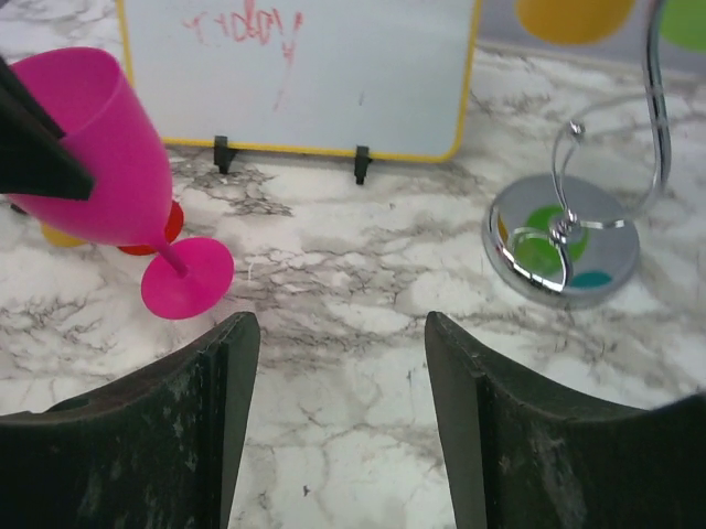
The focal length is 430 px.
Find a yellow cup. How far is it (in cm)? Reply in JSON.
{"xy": [565, 22], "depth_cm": 30.3}
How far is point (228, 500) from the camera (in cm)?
11.3
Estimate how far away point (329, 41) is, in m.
0.415
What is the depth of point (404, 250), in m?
0.430
